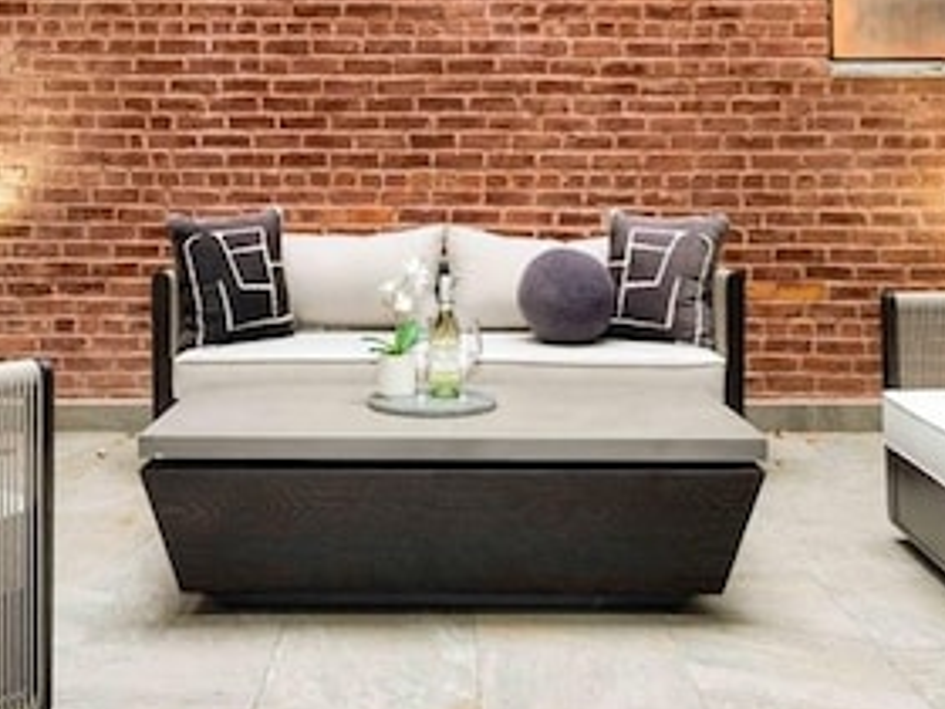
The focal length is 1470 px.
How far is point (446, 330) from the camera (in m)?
3.969
